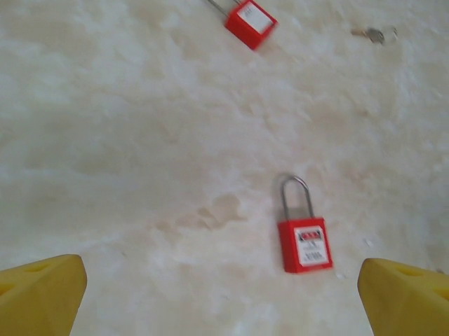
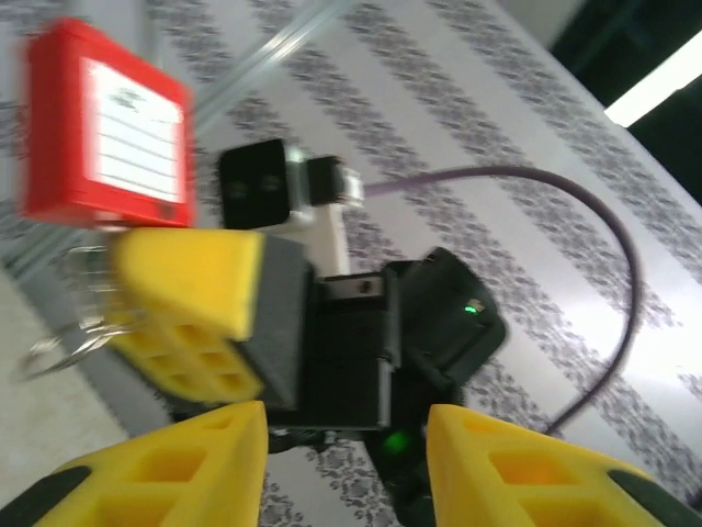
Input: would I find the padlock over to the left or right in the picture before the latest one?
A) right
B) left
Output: A
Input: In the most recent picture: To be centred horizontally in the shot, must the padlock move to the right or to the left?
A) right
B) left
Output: A
